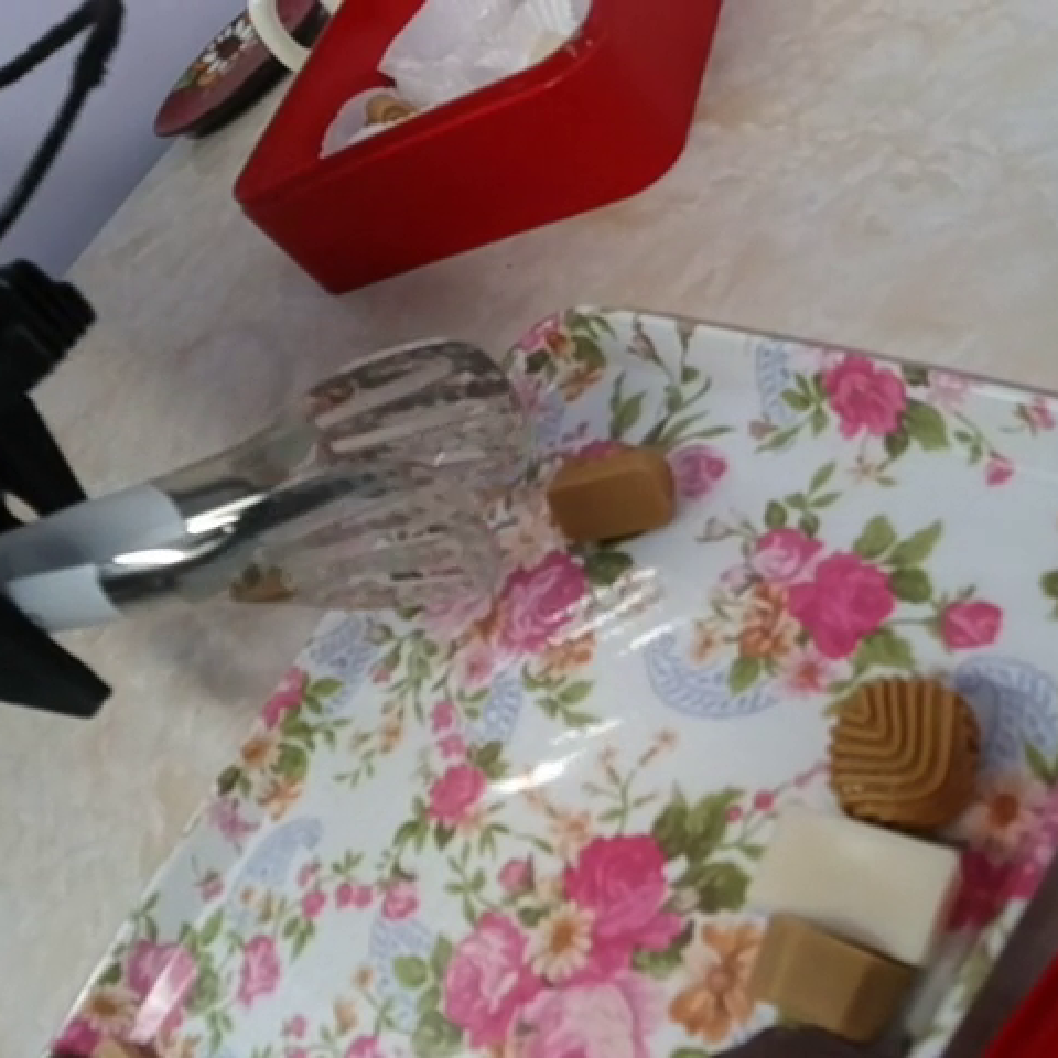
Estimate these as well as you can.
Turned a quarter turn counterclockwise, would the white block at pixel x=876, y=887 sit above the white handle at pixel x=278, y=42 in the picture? Yes.
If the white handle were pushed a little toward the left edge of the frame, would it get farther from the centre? Yes.
